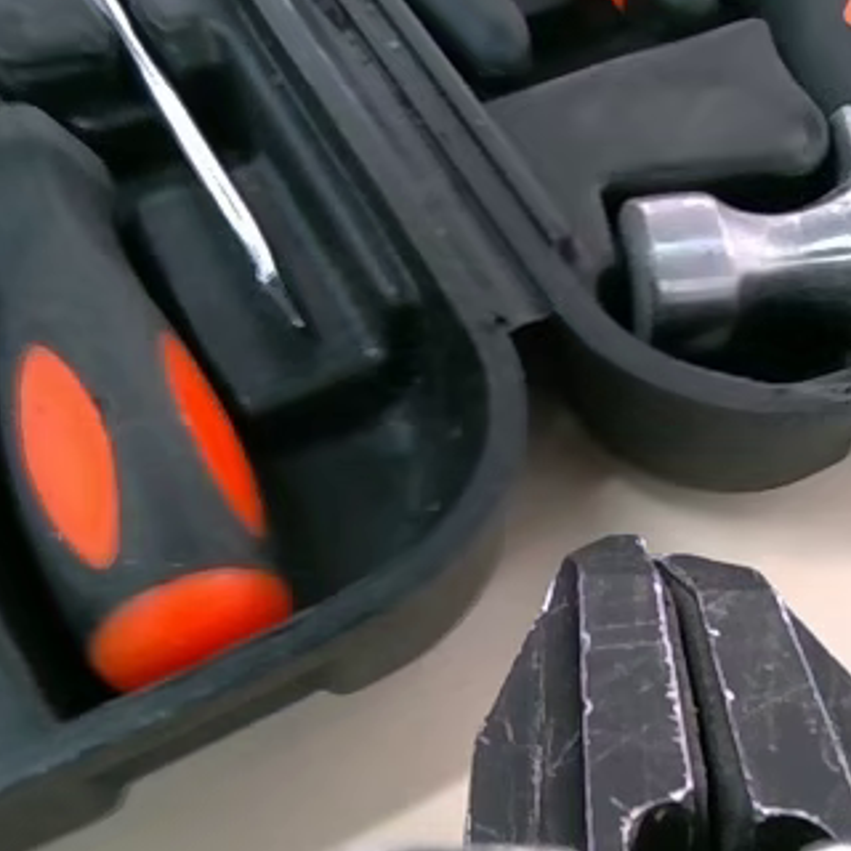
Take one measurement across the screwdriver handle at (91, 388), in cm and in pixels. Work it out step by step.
Actual size ≈ 2.3 cm
Edge pixels: (3, 432), (180, 345)
Size in pixels = √((180 − 3)² + (432 − 345)²) = 197 px
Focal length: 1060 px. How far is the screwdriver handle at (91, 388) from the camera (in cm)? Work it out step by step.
Distance = focal length × actual size / size in pixels = 1060 × 2.3 / 197 = 12.4 cm
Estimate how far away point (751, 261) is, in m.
0.15
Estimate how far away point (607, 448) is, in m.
0.15
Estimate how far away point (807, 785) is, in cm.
6.6
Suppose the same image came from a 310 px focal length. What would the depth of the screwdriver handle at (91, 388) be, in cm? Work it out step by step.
Distance = focal length × actual size / size in pixels = 310 × 2.3 / 197 = 3.6 cm
